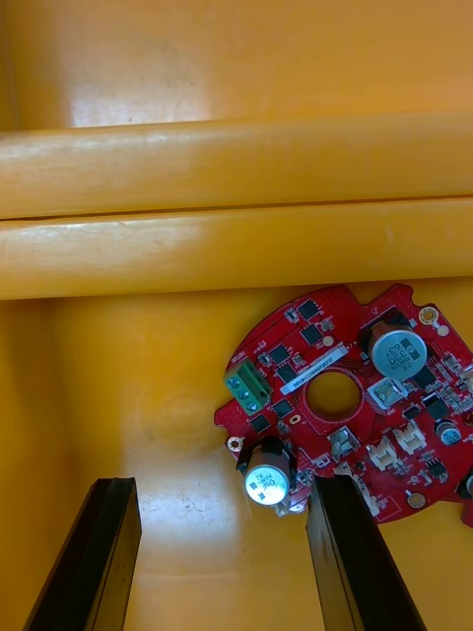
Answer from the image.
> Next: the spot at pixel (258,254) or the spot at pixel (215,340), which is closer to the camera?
The spot at pixel (258,254).
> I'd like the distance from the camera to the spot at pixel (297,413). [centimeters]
Approximately 14.5 centimeters.
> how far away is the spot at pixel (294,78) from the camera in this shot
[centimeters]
Approximately 12.5 centimeters.
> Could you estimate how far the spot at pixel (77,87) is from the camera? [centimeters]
Approximately 12.6 centimeters.
